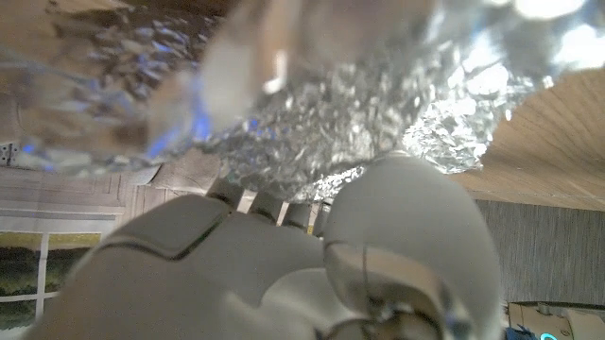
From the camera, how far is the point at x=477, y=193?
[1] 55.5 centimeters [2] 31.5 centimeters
[1]
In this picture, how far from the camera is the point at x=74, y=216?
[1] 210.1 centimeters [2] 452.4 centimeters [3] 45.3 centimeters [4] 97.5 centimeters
[3]
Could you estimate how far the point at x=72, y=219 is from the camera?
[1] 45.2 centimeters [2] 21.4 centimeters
[1]
